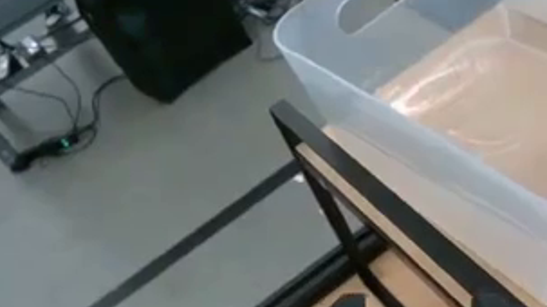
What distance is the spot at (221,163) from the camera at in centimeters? Roughly 210 cm
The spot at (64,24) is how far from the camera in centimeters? Roughly 270 cm
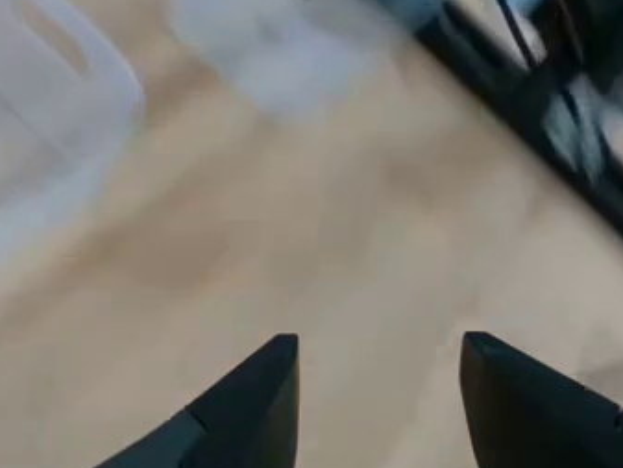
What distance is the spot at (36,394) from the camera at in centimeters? Roughly 27 cm
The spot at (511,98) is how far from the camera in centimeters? Roughly 54 cm
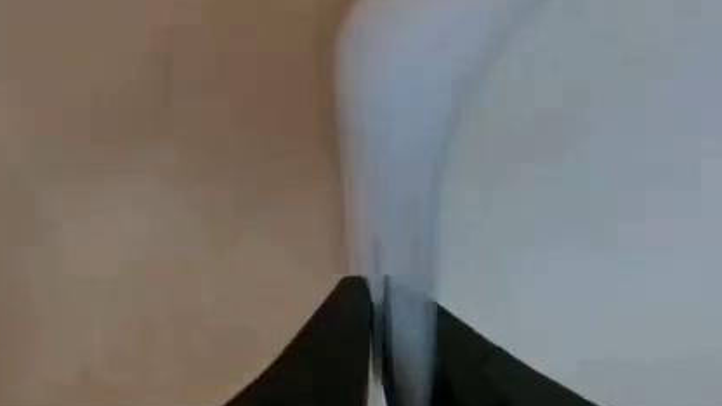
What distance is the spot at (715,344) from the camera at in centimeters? Roughly 18 cm
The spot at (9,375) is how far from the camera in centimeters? Roughly 15 cm
